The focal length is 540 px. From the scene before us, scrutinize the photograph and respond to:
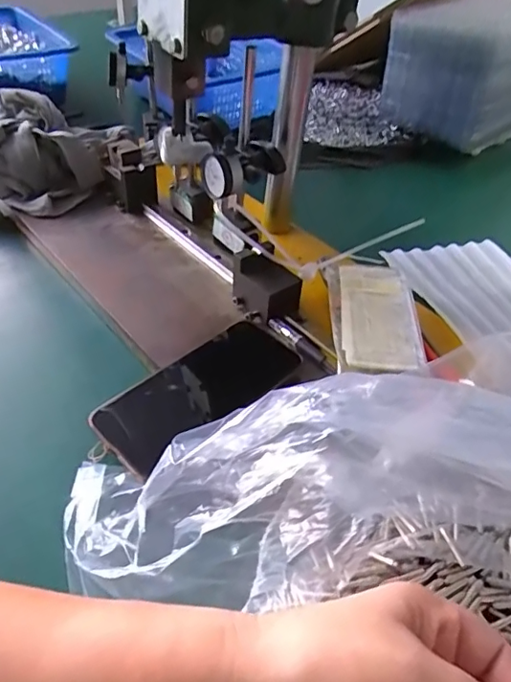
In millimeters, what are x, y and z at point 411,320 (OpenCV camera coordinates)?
(130, -17, 449)

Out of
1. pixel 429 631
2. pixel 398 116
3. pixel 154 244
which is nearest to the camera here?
pixel 429 631

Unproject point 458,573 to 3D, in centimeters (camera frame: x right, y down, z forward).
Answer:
(12.4, 14.1, 32.6)

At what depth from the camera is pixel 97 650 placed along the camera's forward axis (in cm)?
23.0

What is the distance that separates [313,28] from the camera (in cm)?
44.1

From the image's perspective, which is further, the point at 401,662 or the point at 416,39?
the point at 416,39

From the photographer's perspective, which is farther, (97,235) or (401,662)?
(97,235)

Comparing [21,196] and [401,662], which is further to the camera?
[21,196]

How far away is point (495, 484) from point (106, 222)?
461mm

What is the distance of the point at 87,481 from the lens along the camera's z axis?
367 millimetres

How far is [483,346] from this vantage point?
0.401 m

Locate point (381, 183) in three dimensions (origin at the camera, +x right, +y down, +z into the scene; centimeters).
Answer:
(17.9, -22.4, 76.3)

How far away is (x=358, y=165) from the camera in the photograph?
2.484ft

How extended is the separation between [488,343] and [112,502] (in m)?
0.294

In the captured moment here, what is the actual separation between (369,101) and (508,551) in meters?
0.751

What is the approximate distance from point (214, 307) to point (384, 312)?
0.151m

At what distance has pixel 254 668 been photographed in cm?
21.8

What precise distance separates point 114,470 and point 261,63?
0.572 metres

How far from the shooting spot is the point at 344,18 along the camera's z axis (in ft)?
1.518

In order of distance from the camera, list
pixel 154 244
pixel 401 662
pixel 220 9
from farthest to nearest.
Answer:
1. pixel 154 244
2. pixel 220 9
3. pixel 401 662

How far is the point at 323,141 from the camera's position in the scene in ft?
2.642

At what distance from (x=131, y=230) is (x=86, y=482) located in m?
0.307

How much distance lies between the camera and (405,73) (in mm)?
757
